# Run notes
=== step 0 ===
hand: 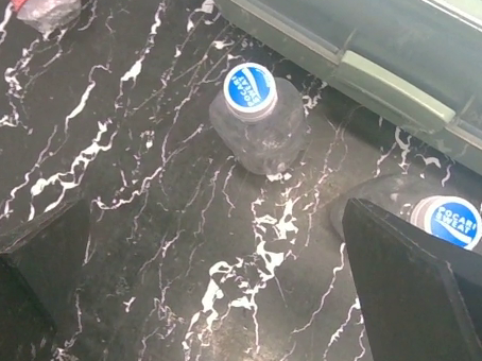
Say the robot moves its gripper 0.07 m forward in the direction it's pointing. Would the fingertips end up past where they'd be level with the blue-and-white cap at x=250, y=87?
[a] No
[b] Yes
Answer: a
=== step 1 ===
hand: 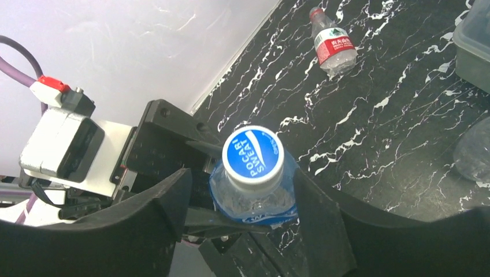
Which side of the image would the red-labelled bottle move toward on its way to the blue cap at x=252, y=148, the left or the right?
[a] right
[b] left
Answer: b
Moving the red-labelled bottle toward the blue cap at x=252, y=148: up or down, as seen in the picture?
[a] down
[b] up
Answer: a
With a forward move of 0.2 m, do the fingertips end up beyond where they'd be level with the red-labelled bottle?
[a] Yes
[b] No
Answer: b
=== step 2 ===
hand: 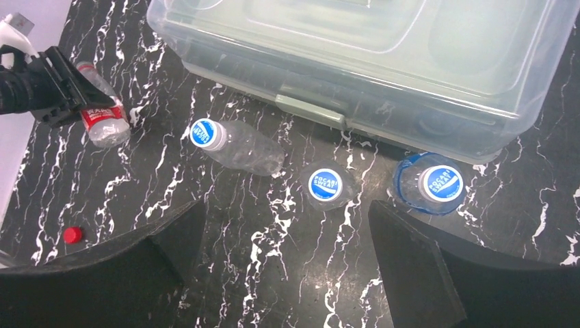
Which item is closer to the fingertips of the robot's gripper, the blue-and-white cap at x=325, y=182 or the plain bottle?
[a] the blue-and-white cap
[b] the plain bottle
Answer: a
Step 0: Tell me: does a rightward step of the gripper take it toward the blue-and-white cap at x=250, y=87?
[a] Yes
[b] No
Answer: a
